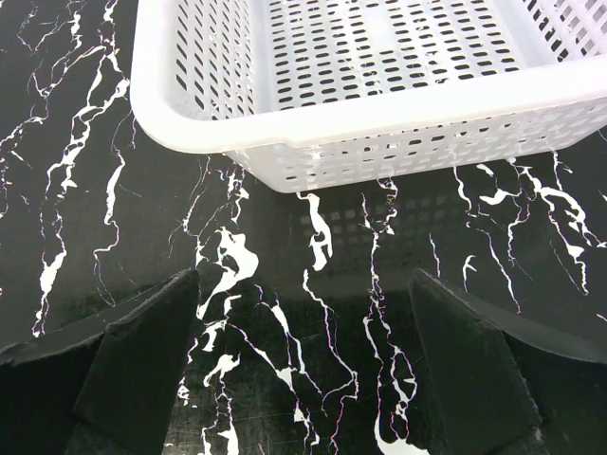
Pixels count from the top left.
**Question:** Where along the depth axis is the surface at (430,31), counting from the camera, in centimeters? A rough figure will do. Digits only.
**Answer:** 28

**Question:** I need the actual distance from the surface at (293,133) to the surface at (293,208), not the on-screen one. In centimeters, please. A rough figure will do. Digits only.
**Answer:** 11

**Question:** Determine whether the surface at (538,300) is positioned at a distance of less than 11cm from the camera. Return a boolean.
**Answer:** False

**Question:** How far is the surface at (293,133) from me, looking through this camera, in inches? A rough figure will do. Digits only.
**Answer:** 5

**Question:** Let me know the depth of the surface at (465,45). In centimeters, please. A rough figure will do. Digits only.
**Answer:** 27

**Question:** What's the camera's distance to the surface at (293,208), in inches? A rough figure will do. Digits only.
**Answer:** 9

